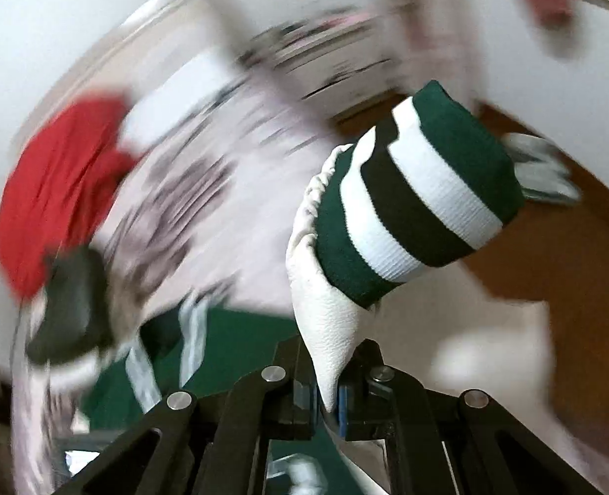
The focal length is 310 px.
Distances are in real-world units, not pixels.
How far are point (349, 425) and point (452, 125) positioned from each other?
0.234 ft

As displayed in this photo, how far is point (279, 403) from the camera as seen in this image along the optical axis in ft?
0.23

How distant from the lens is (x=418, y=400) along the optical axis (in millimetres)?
63

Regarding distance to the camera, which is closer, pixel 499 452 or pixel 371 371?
pixel 499 452

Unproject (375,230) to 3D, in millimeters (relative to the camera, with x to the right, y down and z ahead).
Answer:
(14, -3, 60)

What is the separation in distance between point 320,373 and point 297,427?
0.63 inches

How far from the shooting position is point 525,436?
44mm

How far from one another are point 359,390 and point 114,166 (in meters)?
1.07

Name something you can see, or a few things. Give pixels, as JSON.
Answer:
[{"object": "brown wooden floor", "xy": [575, 274]}, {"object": "red garment", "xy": [61, 176]}]

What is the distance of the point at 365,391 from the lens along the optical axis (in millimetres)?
74

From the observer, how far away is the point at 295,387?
0.07 meters

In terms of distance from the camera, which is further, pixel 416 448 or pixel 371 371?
pixel 371 371

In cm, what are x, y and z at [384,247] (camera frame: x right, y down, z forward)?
(1.6, 0.0, 6.0)

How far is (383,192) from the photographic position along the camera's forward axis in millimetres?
57

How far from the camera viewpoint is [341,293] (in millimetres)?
69

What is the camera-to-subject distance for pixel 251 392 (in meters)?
0.07
